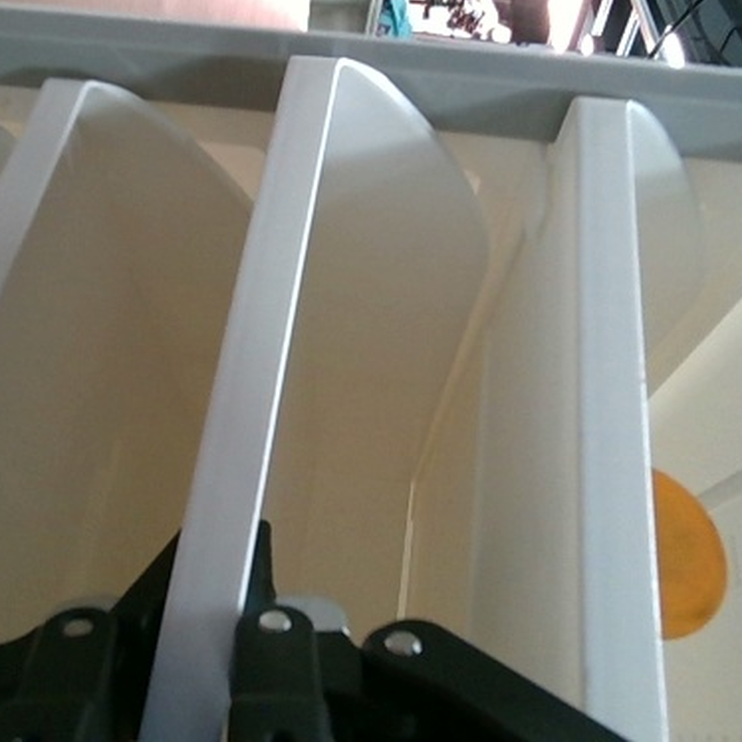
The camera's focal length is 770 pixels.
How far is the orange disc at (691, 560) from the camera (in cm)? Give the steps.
Physical size ≈ 2.8 cm
Edge pixels: (687, 490), (696, 629)
Size in pixels = √((696 − 687)² + (629 − 490)²) = 139 px
Depth = focal length × physical size / size in pixels = 770 × 2.8 / 139 = 15.5 cm
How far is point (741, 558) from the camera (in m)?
0.207
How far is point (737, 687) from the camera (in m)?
0.195
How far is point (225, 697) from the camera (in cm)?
11.8
